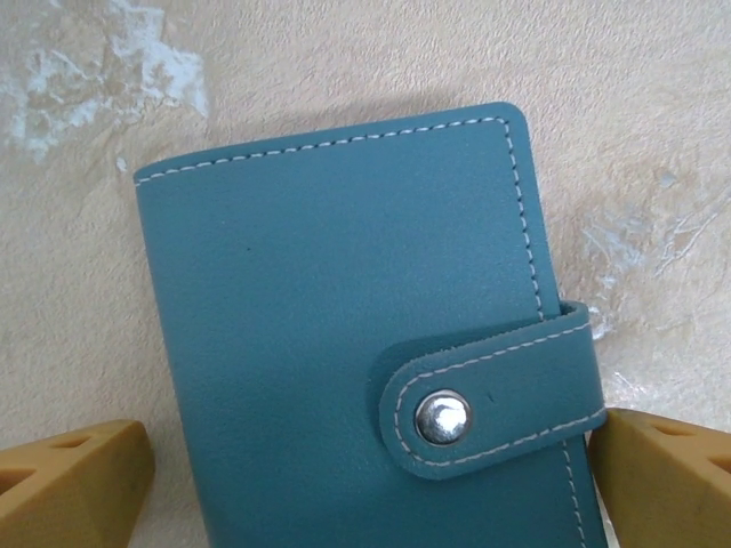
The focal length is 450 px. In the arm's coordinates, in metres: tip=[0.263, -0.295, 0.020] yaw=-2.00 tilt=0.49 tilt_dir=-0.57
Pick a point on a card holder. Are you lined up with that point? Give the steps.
Card holder: at (343, 308)
Spot straight below the gripper: (364, 433)
Offset right in the image ~ -0.005 m
Offset up in the image ~ 0.027 m
Image right, in the arm's axes = (cos(yaw), sin(yaw)) = (cos(-2.00), sin(-2.00)) = (-0.416, -0.909)
Image up, in the arm's axes = (-sin(yaw), cos(yaw)) = (0.909, -0.416)
Move = offset right * image right + offset up * image up = -0.005 * (-0.416, -0.909) + 0.027 * (0.909, -0.416) = (0.027, -0.007) m
Goal = tip + move = (0.263, -0.295) + (0.027, -0.007) = (0.290, -0.302) m
Distance to move = sqrt(0.027**2 + (-0.007)**2) = 0.028 m
Lined up (within 0.02 m)? 0.028 >= 0.02, so no
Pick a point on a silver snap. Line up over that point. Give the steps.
Silver snap: at (442, 417)
Spot straight below the gripper: (364, 433)
Offset right in the image ~ 0.011 m
Offset up in the image ~ 0.010 m
Image right, in the arm's axes = (cos(yaw), sin(yaw)) = (cos(-2.00), sin(-2.00)) = (-0.416, -0.909)
Image up, in the arm's axes = (-sin(yaw), cos(yaw)) = (0.909, -0.416)
Move = offset right * image right + offset up * image up = 0.011 * (-0.416, -0.909) + 0.010 * (0.909, -0.416) = (0.005, -0.014) m
Goal = tip + move = (0.263, -0.295) + (0.005, -0.014) = (0.268, -0.309) m
Distance to move = sqrt(0.005**2 + (-0.014)**2) = 0.015 m
Lined up before the move (within 0.02 m)? 0.015 < 0.02, so yes
